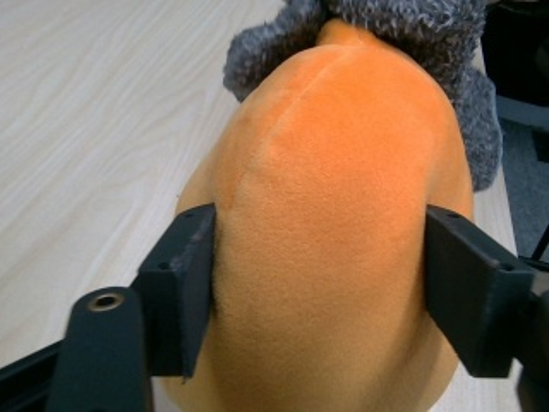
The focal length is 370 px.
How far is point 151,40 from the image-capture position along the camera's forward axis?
364 mm

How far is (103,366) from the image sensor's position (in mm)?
51

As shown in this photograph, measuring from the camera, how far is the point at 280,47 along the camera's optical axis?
0.157m

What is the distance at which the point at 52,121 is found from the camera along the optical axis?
0.280 meters

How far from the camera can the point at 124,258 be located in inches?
8.10

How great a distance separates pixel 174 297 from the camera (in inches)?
2.65

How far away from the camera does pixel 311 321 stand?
0.270 feet

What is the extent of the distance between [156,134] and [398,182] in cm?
22.4

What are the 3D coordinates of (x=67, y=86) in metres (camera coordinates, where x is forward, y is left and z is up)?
(0.310, 0.171, 0.099)

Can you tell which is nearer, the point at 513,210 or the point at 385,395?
the point at 385,395

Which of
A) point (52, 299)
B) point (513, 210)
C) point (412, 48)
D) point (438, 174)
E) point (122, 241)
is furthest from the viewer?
point (513, 210)

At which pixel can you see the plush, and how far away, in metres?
(331,232), 0.083 metres

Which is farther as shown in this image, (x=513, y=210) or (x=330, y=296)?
(x=513, y=210)

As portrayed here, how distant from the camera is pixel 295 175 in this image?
8.4 cm

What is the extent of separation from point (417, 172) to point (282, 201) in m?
0.034

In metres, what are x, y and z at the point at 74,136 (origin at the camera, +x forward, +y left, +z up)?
(0.270, 0.143, 0.050)

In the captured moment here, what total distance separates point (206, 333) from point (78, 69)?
322mm

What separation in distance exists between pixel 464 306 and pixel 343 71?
61mm
